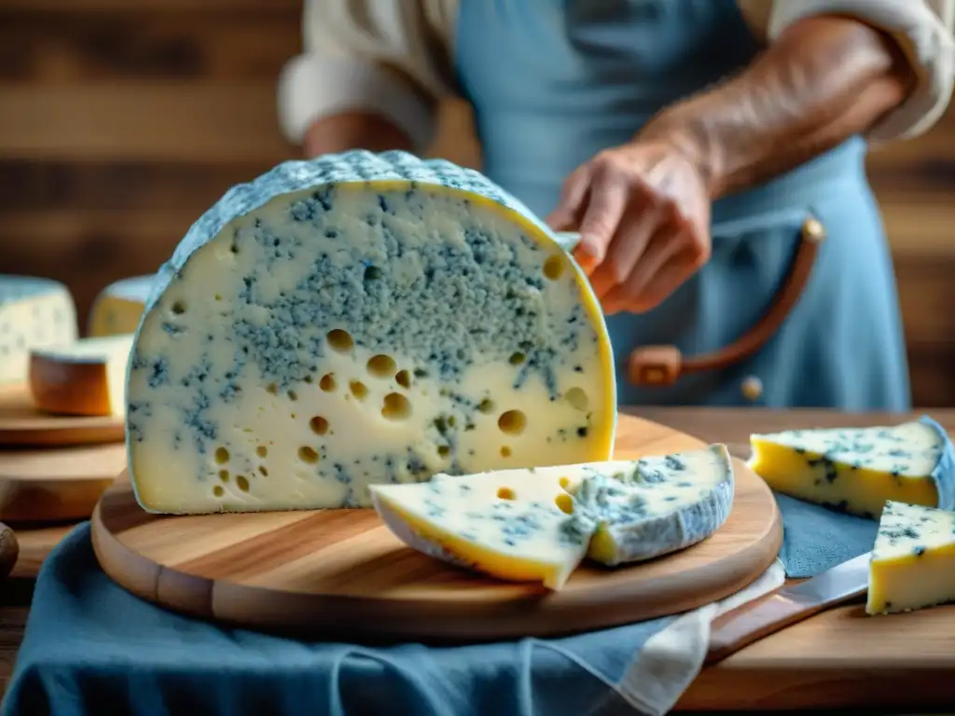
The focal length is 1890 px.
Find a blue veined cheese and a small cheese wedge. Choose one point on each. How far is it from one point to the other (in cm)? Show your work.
Blue veined cheese: pixel (363, 342), depth ≈ 97.3 cm
Small cheese wedge: pixel (562, 514), depth ≈ 88.8 cm
Offset in the image plane ≈ 12.8 cm
Depth offset = 97.3 - 88.8 = 8.5 cm
Straight-line distance = √(offset in the image plane² + depth offset²) = √(12.8² + 8.5²) = 15.4 cm
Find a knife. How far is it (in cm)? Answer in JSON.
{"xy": [785, 607], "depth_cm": 86.0}
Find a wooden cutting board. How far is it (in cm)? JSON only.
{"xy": [411, 583], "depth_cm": 85.7}
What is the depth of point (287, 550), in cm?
90.3
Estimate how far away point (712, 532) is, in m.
0.913
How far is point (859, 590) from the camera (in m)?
0.878
